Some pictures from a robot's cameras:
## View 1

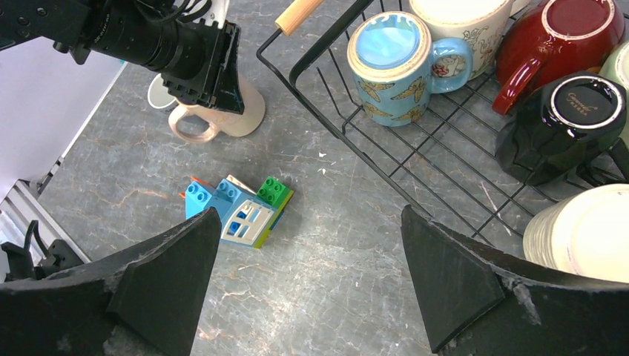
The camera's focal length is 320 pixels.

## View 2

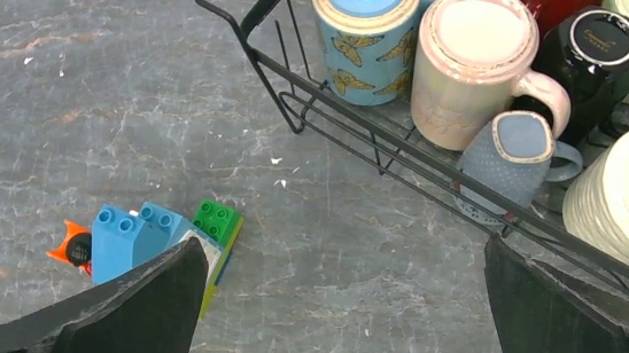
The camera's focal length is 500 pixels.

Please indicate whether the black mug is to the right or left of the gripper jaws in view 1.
right
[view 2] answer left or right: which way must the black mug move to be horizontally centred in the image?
left
